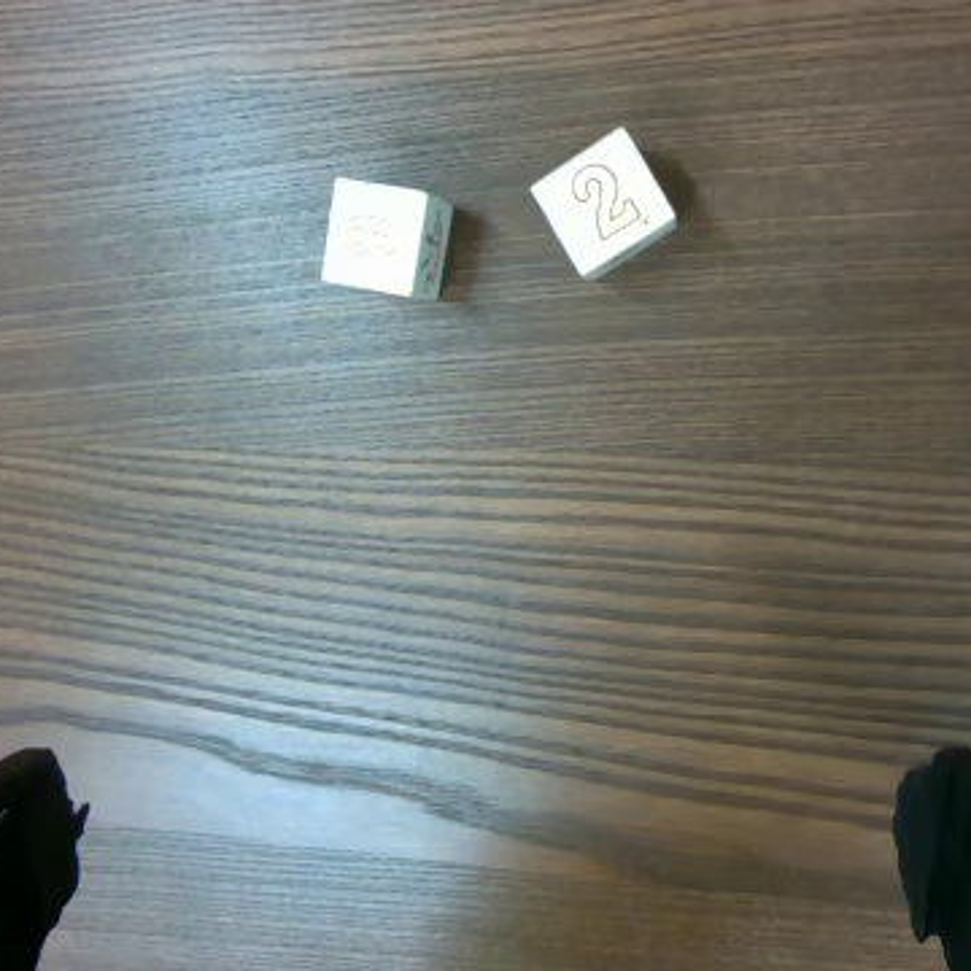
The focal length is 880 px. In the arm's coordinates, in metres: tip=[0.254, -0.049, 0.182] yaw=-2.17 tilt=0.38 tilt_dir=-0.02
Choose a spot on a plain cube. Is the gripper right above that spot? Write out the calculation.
Plain cube: pixel (602, 200)
Going straight down, the gripper lands at: (627, 510)
Offset right in the image ≈ -0.007 m
Offset up in the image ≈ 0.091 m
Image right, in the arm's axes = (cos(yaw), sin(yaw)) = (cos(-2.17), sin(-2.17)) = (-0.564, -0.826)
Image up, in the arm's axes = (-sin(yaw), cos(yaw)) = (0.826, -0.564)
Move = offset right × image right + offset up × image up = -0.007 × (-0.564, -0.826) + 0.091 × (0.826, -0.564) = (0.079, -0.046) m
Goal = tip + move = (0.254, -0.049) + (0.079, -0.046) = (0.333, -0.095) m
Length of the move = √(0.079² + (-0.046)²) = 0.091 m
Lined up (within 0.02 m)? 0.091 ≥ 0.02, so no
